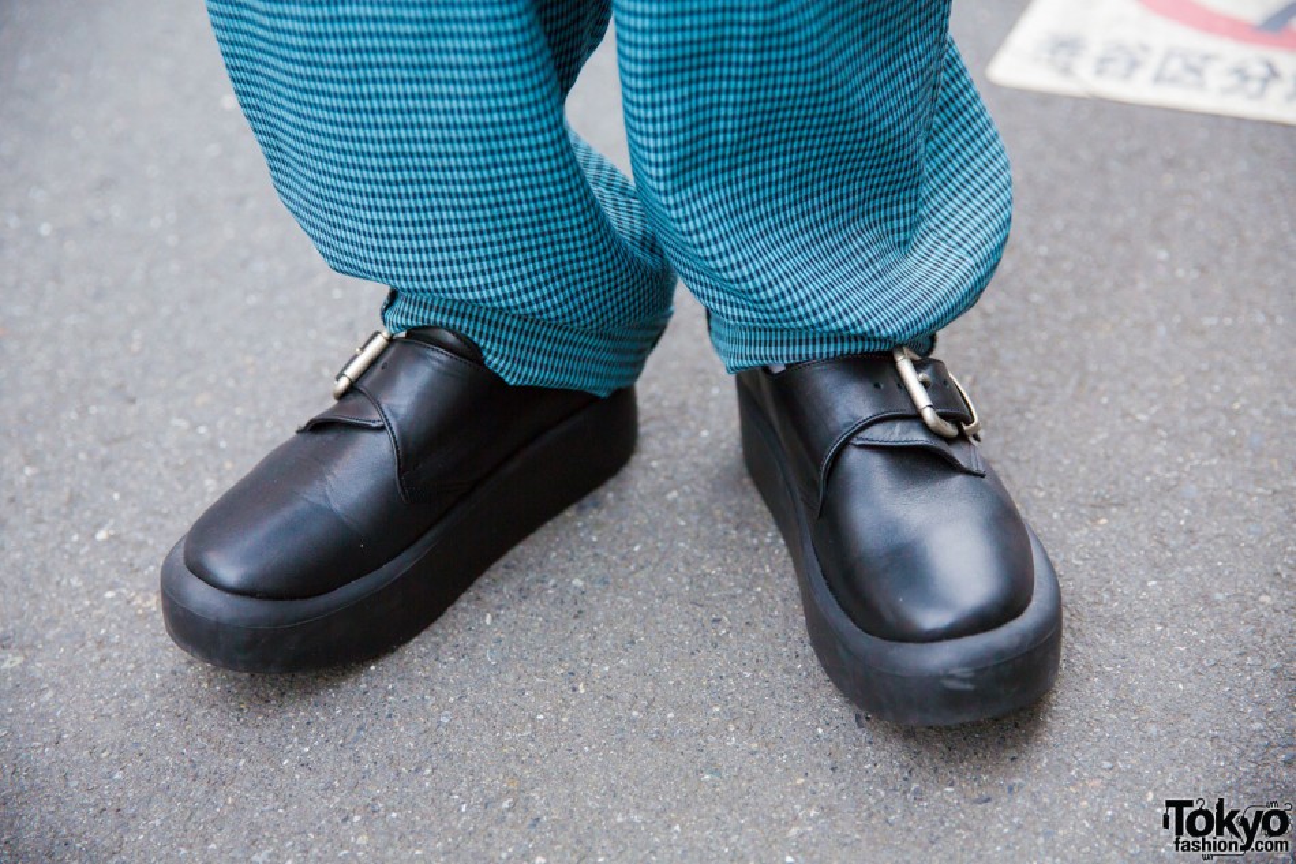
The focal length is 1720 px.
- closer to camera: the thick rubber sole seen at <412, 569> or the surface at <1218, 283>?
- The thick rubber sole seen at <412, 569> is closer to the camera.
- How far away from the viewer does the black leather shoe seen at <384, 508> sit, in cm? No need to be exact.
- Looks like 88 centimeters.
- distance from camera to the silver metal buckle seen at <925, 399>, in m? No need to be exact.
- Depth: 0.84 meters.
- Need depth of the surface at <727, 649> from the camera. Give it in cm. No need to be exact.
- It's about 89 centimeters away.
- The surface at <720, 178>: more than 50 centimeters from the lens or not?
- Yes.
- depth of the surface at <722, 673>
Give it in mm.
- Approximately 881 millimeters.
